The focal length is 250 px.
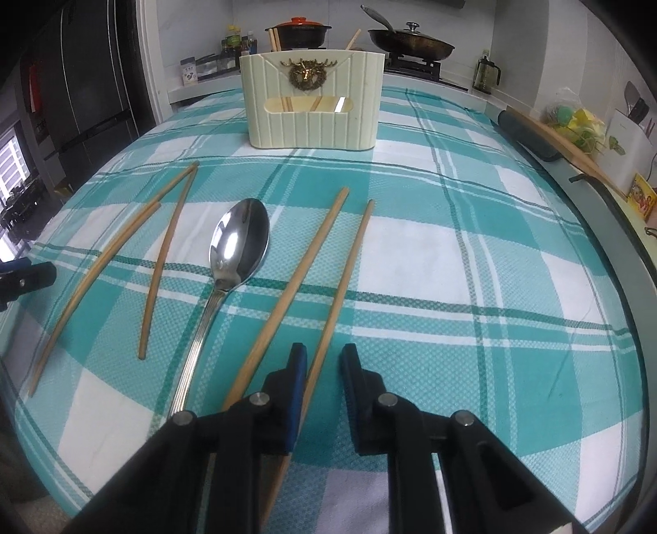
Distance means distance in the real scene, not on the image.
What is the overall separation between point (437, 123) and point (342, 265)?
0.412 metres

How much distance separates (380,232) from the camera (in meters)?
0.180

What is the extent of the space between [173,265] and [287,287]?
89 millimetres

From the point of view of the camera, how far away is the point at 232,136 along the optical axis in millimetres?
306

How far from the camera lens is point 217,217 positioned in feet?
0.623

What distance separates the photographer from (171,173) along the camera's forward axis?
0.816 ft

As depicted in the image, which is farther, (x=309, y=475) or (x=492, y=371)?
(x=492, y=371)

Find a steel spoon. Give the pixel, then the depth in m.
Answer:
(238, 247), 0.148 m

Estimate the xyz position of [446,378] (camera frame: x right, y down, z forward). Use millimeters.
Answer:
(65, 50, 116)

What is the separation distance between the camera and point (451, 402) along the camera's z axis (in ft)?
0.353

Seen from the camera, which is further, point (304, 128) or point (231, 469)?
point (304, 128)

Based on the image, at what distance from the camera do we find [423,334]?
0.132 meters

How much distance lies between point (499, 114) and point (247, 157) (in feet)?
2.053

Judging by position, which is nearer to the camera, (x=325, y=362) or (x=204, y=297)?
(x=325, y=362)

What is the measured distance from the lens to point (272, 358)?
12.3cm

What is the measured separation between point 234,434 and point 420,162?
0.301 metres

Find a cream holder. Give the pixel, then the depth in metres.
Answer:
[312,111], 0.229 metres

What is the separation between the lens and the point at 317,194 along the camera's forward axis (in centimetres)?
20.8

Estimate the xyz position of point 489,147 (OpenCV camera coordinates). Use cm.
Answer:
(29.2, -24.2, 32.6)
